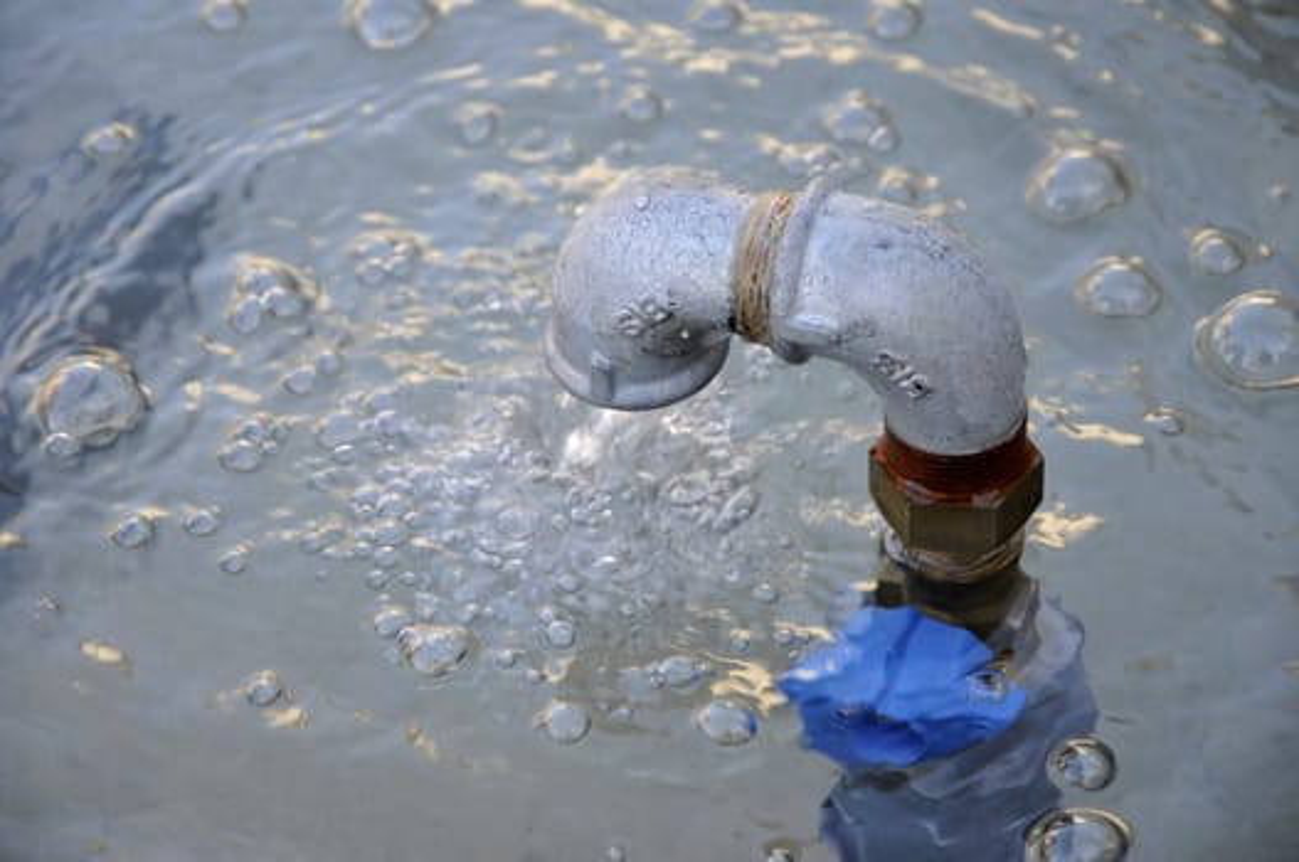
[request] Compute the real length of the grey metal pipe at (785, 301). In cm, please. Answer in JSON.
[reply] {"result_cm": 8.4}
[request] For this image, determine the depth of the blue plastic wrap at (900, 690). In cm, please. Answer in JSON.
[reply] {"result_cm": 49.1}
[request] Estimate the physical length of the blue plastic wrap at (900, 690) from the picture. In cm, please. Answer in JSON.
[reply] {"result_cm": 4.7}
